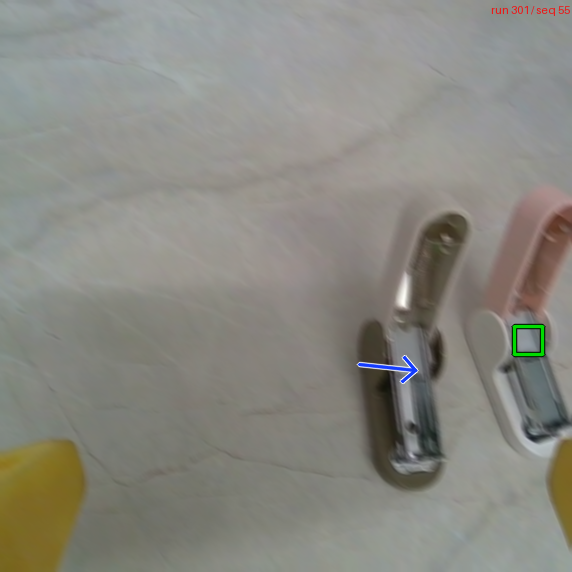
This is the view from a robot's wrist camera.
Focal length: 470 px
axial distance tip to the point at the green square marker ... 0.104 m.
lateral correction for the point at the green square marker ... Right.
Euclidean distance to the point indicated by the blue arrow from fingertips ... 0.100 m.
